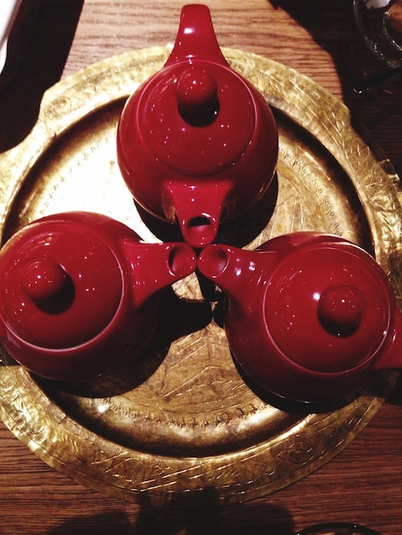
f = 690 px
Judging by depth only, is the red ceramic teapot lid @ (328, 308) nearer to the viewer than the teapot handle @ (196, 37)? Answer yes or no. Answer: yes
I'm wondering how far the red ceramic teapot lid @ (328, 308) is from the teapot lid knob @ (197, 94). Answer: 17.6 centimetres
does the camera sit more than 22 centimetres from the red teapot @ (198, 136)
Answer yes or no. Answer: yes
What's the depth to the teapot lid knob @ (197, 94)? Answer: 49.0 centimetres
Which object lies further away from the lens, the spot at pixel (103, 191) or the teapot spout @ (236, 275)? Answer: the spot at pixel (103, 191)
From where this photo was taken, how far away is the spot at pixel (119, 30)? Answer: 67.8 centimetres
